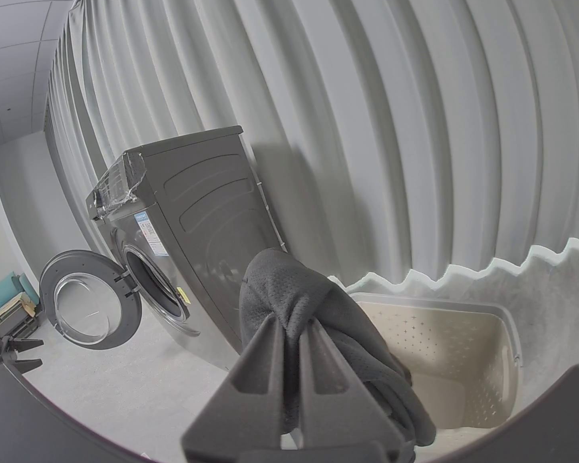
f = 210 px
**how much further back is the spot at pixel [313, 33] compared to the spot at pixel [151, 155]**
157 millimeters

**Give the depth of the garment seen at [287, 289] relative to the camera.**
96 millimeters

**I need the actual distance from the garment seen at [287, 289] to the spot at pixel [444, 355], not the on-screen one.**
611 millimeters

